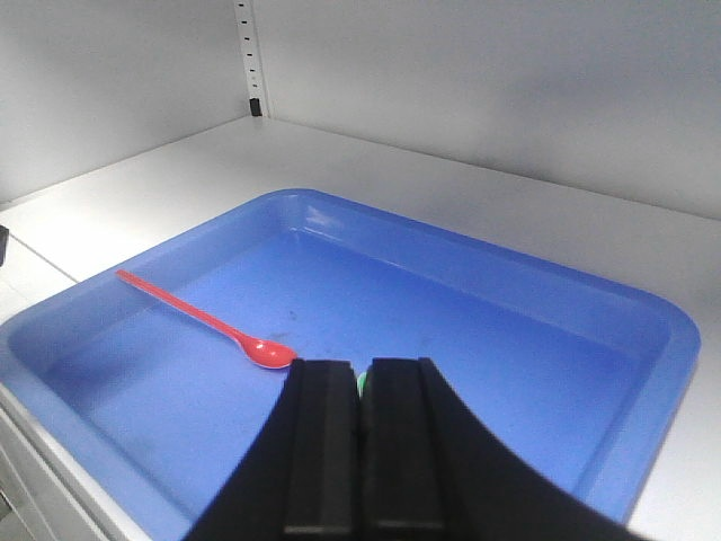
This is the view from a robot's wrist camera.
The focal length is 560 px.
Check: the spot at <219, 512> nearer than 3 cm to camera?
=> nope
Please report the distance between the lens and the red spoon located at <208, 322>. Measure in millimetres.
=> around 343 mm
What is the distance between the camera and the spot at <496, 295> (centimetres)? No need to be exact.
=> around 36 cm
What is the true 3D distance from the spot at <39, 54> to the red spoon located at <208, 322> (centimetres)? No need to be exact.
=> around 38 cm
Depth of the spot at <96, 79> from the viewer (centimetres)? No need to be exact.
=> around 59 cm
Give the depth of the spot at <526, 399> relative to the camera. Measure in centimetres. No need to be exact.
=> around 29 cm
